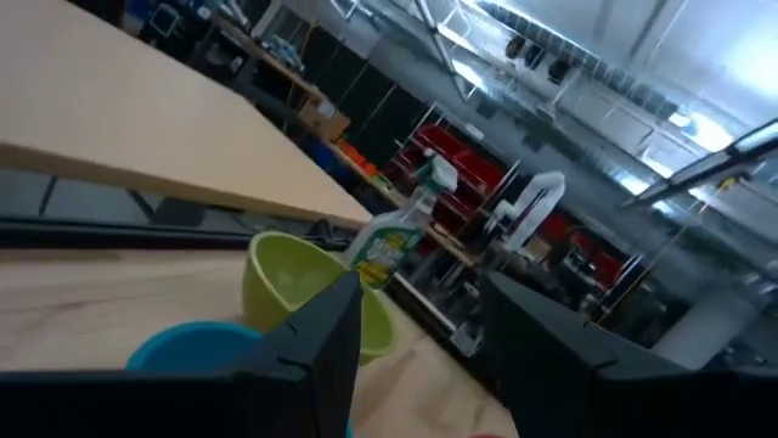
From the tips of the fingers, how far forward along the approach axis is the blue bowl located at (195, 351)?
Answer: 0.125 m forward.
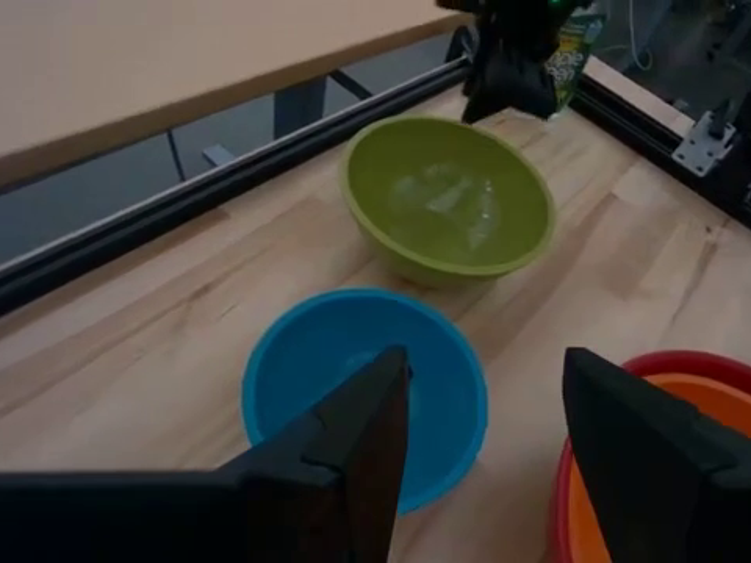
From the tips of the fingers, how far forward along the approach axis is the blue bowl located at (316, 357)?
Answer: 0.225 m forward.
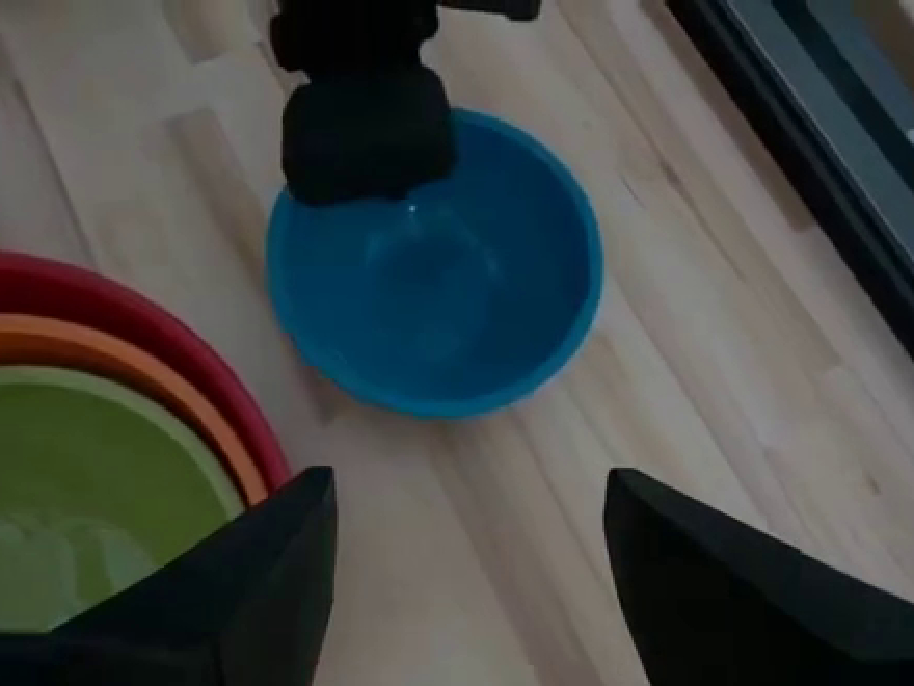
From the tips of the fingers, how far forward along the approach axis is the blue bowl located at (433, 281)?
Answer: 0.272 m forward.
